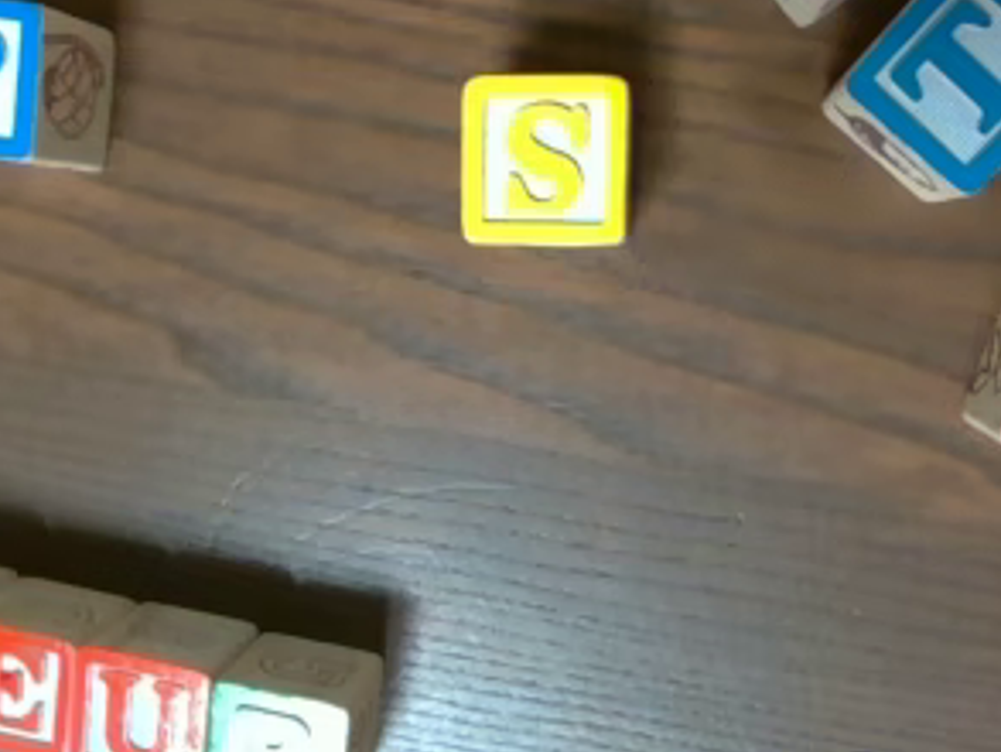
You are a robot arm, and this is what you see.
**Question:** Which direction, right or left, should a viewer glance to move from the block seen at column 961, row 80 over to the yellow-topped cube seen at column 544, row 121 in this picture?
**Answer:** Left.

**Question:** Dragging the block seen at column 961, row 80 to the right in the image: away from the centre or toward the centre?
**Answer:** Away from the centre.

